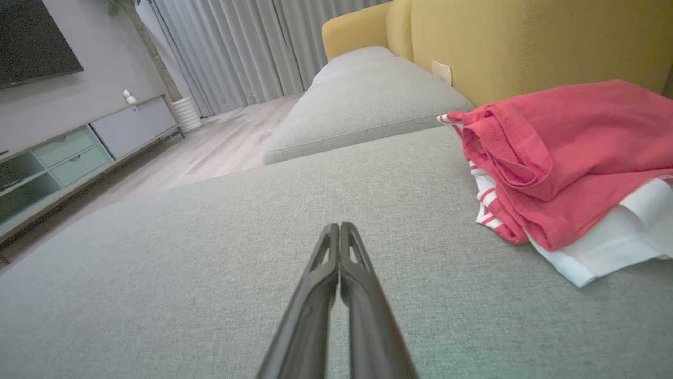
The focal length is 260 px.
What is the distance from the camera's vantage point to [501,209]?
0.632 ft

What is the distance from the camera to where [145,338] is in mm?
204

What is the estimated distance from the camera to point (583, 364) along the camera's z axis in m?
0.126

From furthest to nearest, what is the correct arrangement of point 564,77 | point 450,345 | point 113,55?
point 113,55 → point 564,77 → point 450,345

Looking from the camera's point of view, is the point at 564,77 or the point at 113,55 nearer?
the point at 564,77

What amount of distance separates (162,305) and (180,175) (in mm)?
1914

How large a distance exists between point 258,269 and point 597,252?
247 mm

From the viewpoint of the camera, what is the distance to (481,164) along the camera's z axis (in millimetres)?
218

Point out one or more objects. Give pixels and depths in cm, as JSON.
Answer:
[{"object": "low TV cabinet", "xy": [62, 157], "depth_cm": 169.2}, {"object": "garment", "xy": [567, 163], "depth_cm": 17.8}]

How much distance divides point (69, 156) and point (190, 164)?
783mm

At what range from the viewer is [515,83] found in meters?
0.504

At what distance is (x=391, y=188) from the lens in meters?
0.276

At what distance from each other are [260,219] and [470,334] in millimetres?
225

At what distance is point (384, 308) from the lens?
6.5 cm

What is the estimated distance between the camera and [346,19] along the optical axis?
244.5cm

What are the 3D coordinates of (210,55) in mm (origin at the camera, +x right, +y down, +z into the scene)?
(-1716, -2096, 3439)

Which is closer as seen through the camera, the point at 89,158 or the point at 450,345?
the point at 450,345

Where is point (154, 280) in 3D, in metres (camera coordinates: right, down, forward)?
(-0.182, 0.070, 0.253)
